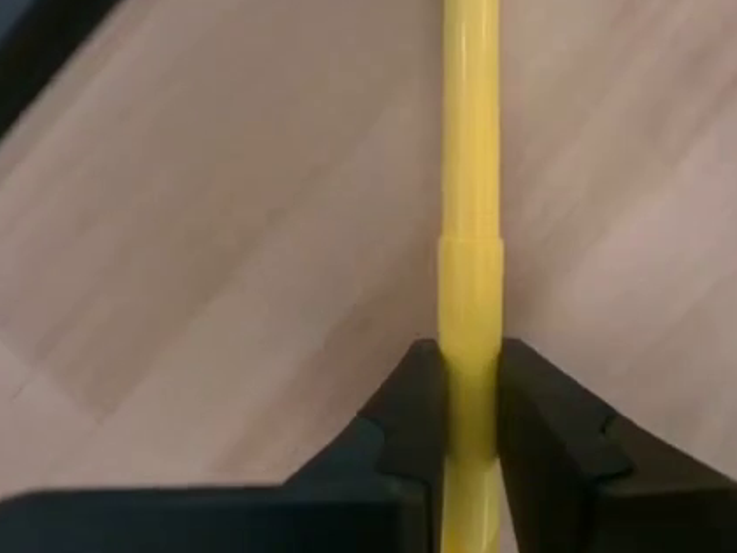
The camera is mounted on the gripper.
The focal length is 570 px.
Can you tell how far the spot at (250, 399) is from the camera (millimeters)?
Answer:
about 111 mm
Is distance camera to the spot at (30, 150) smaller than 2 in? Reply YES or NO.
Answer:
NO
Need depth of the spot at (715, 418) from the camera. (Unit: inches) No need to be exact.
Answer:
about 4 in
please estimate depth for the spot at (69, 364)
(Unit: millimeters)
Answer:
about 112 mm
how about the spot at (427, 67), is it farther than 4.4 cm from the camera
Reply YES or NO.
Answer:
YES
